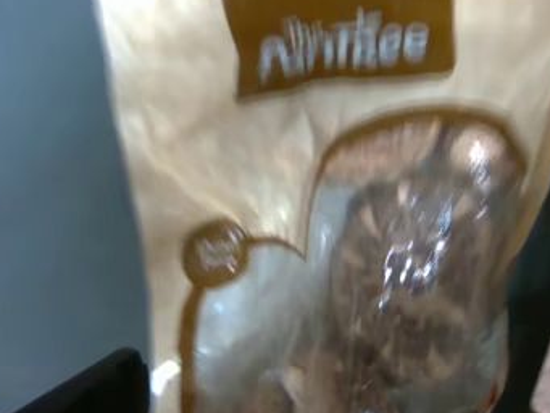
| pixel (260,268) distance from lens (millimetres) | 170 |
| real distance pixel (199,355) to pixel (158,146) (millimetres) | 69 |
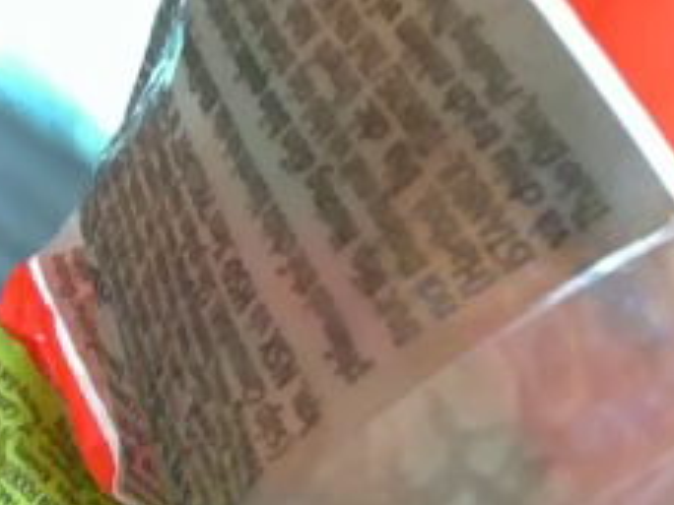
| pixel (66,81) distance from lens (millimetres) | 311 |
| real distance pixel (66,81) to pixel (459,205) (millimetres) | 261 |
